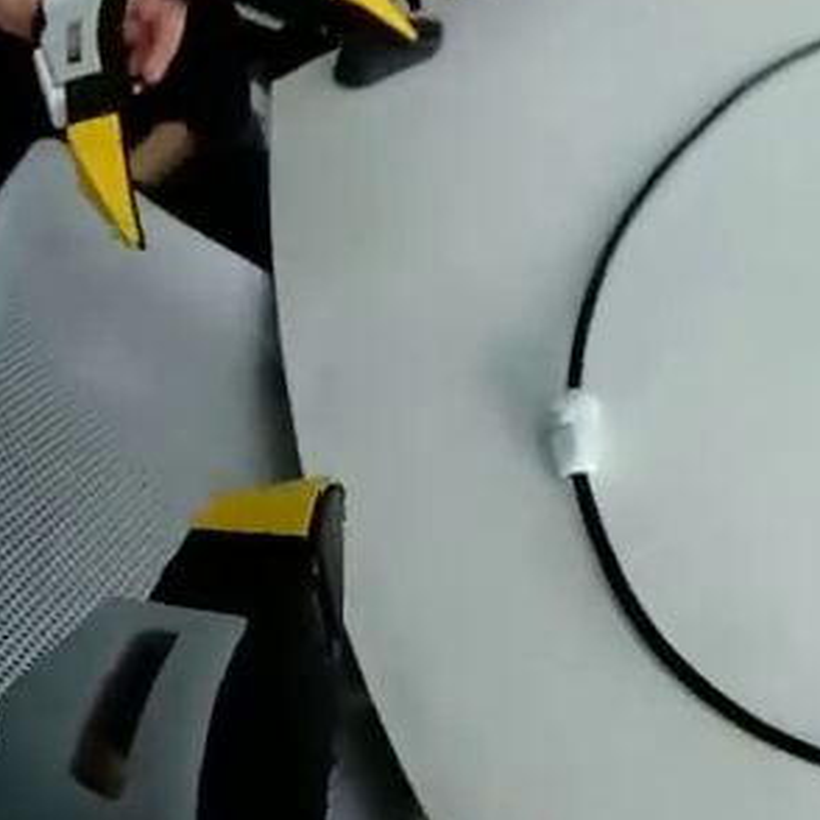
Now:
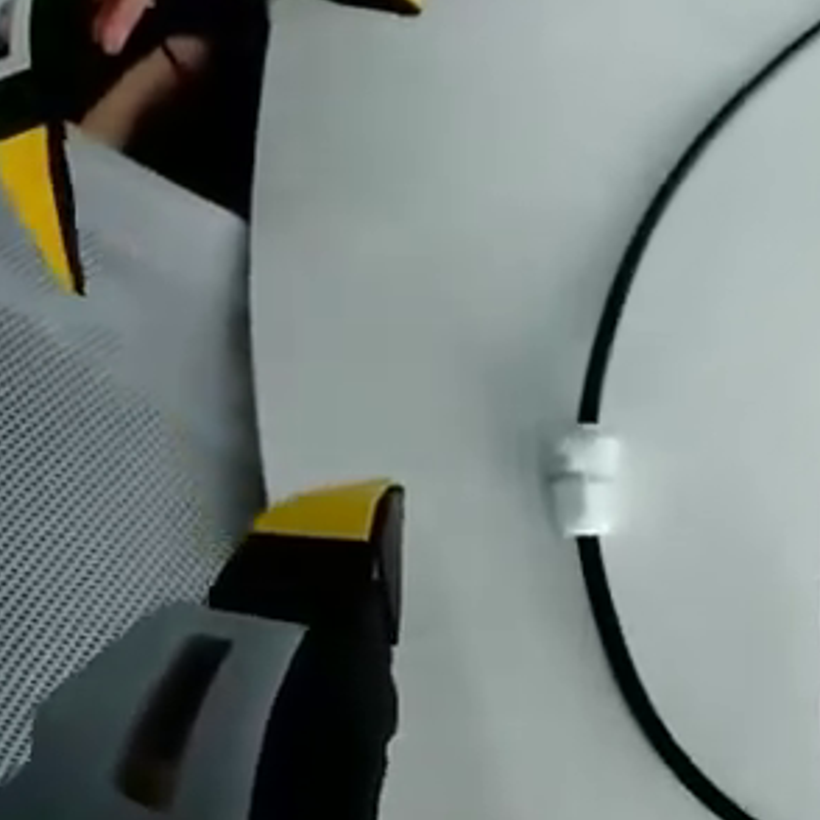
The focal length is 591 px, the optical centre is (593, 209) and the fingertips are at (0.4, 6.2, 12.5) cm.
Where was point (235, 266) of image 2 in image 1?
[262, 313]
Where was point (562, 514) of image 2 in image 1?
[557, 459]
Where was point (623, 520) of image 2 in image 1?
[609, 463]
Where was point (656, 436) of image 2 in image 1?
[637, 409]
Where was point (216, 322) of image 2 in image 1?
[246, 367]
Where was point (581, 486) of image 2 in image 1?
[572, 435]
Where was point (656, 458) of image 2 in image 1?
[638, 427]
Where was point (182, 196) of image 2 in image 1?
[206, 243]
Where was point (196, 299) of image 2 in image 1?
[228, 339]
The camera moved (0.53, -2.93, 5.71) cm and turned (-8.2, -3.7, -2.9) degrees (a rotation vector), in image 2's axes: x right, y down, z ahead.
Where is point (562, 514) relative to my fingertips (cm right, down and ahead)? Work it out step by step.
Match in image 1: (557, 459)
Lens distortion: too large to triangulate
Depth by eye ≈ 15.1 cm
Right of the camera ≈ -0.9 cm
Down from the camera ≈ 8.6 cm
Offset = (right, down, depth) − fingertips = (-0.9, 8.6, 15.1) − (0.4, 6.2, 12.5) = (-1.3, 2.4, 2.6) cm
Between the fingers? no
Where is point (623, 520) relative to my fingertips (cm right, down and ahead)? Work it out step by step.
Match in image 1: (609, 463)
Lens distortion: too large to triangulate
Depth by eye ≈ 15.9 cm
Right of the camera ≈ 0.9 cm
Down from the camera ≈ 9.3 cm
Offset = (right, down, depth) − fingertips = (0.9, 9.3, 15.9) − (0.4, 6.2, 12.5) = (0.5, 3.1, 3.4) cm
Between the fingers? no
